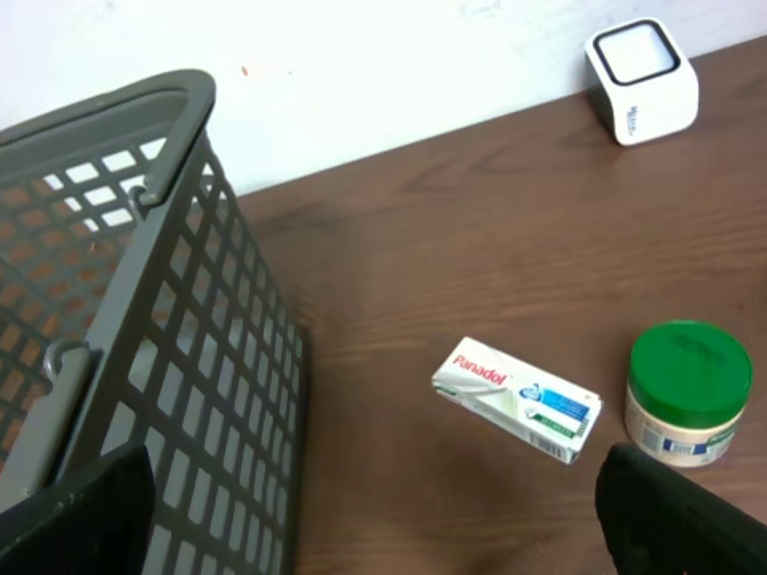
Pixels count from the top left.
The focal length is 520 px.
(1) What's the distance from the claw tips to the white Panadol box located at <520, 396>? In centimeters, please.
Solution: Approximately 31.8 cm.
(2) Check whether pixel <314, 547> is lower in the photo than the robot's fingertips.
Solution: Yes.
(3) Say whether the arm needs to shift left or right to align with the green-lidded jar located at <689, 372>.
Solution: Right.
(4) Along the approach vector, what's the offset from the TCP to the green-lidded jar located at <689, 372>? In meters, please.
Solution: Approximately 0.184 m.
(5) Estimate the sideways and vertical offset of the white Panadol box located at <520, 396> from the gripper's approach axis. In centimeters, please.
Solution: Right 10.9 cm / down 17.3 cm.
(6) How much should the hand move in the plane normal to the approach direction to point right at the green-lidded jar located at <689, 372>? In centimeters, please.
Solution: Right 18.8 cm / down 10.9 cm.
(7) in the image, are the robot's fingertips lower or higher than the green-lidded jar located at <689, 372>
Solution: Lower.
